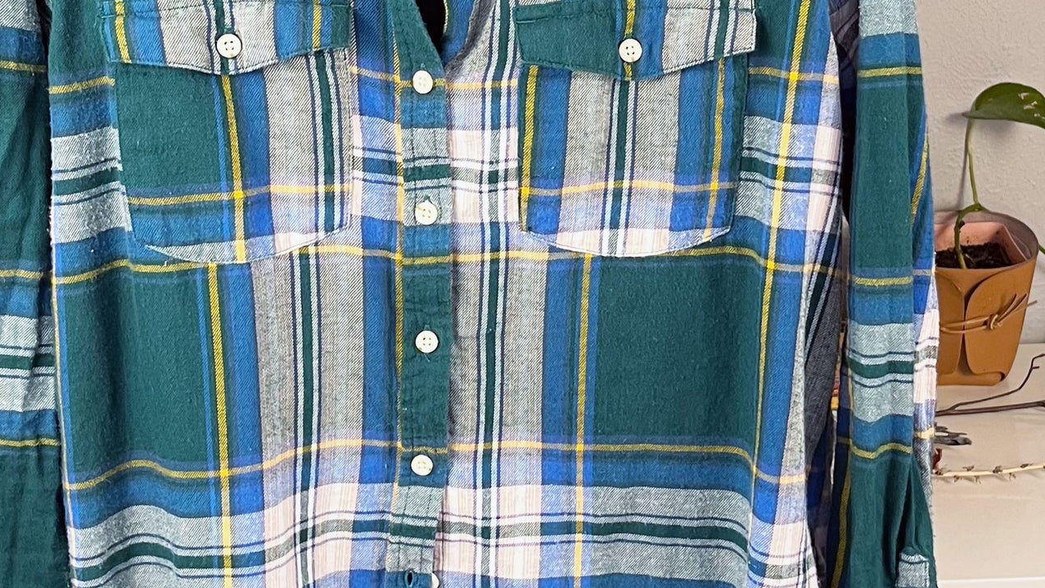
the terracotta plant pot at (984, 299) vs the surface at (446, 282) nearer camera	The surface at (446, 282)
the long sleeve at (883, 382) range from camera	119.0cm
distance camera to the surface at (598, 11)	114.8cm
